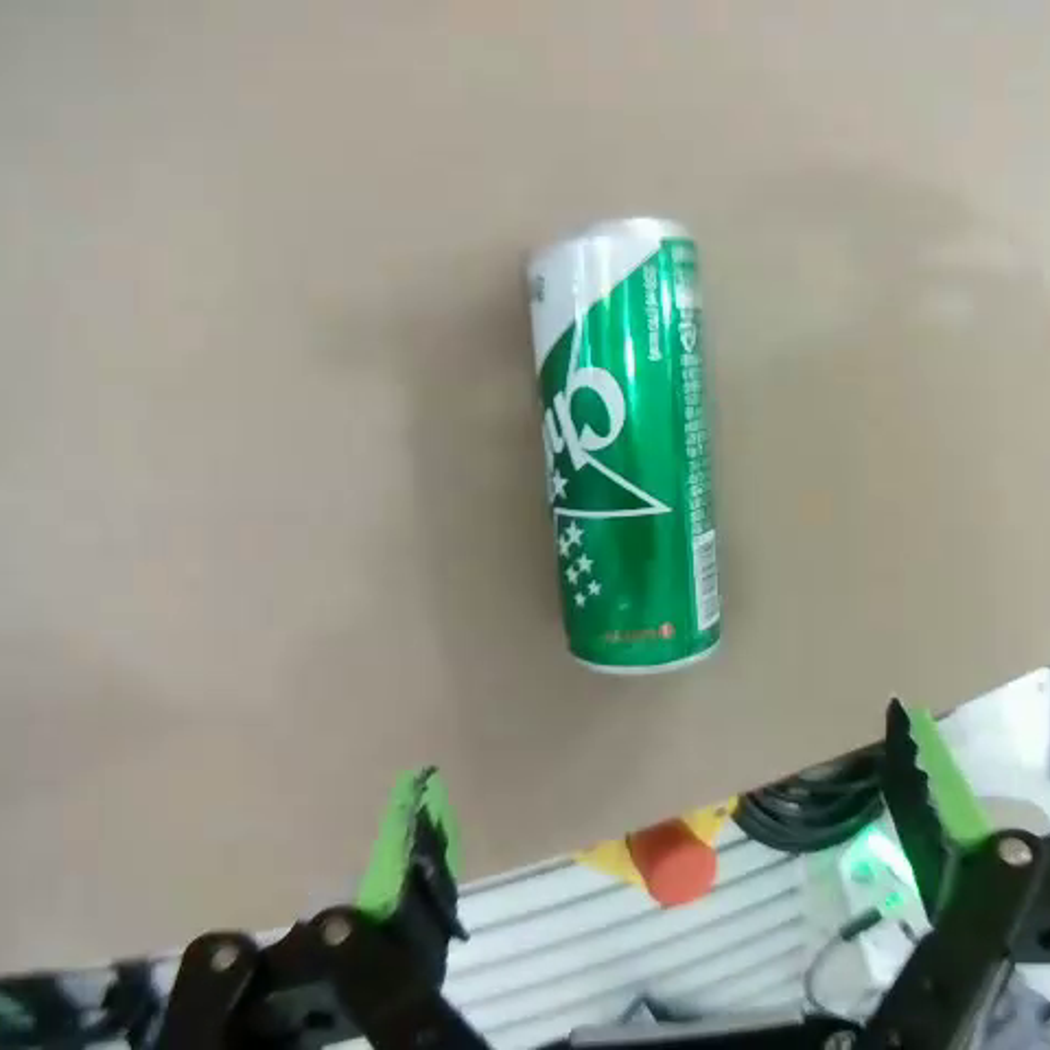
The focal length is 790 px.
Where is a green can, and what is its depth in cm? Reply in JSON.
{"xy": [628, 445], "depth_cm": 22.3}
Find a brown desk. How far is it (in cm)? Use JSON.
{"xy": [184, 331], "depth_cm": 21.5}
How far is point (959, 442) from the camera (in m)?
0.326
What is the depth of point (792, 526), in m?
0.302
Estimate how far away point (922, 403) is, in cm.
31.5
